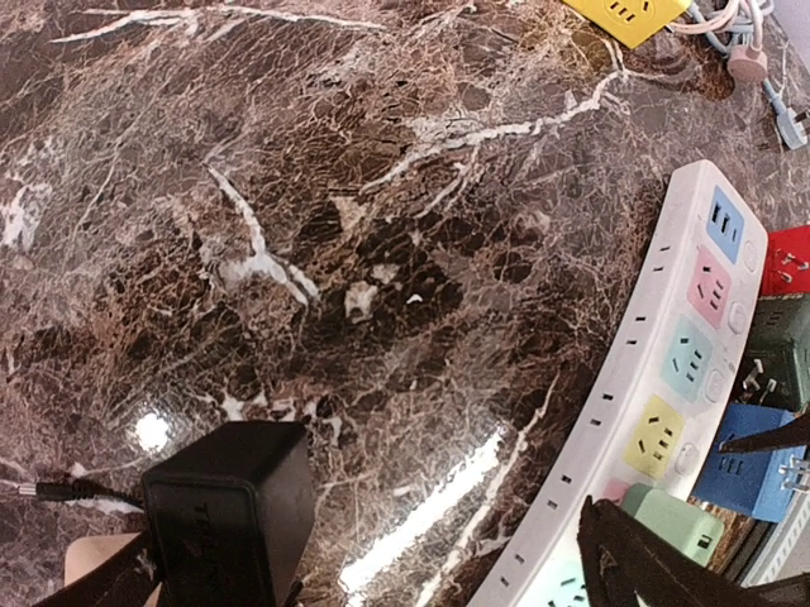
Q: How would the gripper need to translate, in its own coordinates, for its tips to touch the yellow plug located at (630, 22)? (Unit: m)
A: Estimate: 0.139 m to the right, 0.163 m up and 0.186 m forward.
Q: How would the gripper need to translate, in its own coordinates, for its tips to touch the long white plastic power strip located at (706, 221)? (Unit: m)
A: Estimate: 0.161 m to the right, 0.052 m up and 0.125 m forward.
